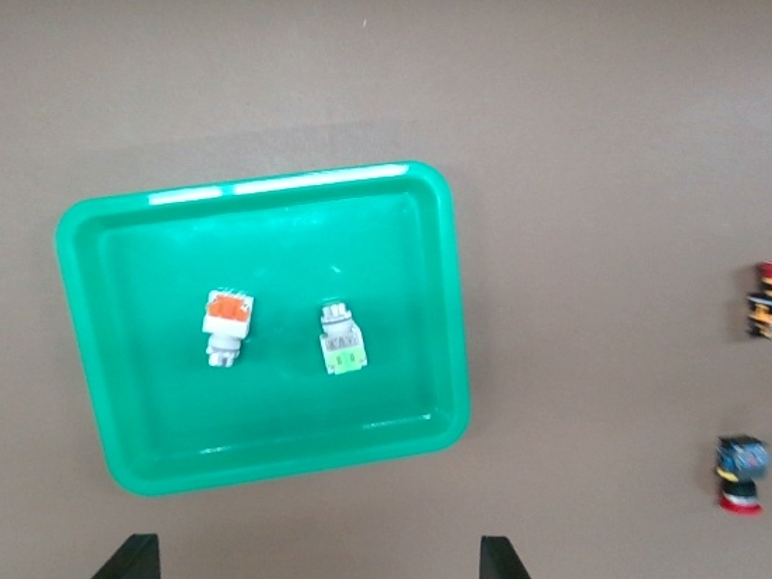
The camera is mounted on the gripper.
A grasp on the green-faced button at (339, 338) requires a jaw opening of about 4 centimetres.
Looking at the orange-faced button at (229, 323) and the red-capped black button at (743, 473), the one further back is the red-capped black button.
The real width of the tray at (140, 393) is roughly 33 centimetres.
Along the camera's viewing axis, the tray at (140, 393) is 50 centimetres out.
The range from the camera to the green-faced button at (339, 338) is 48 centimetres.
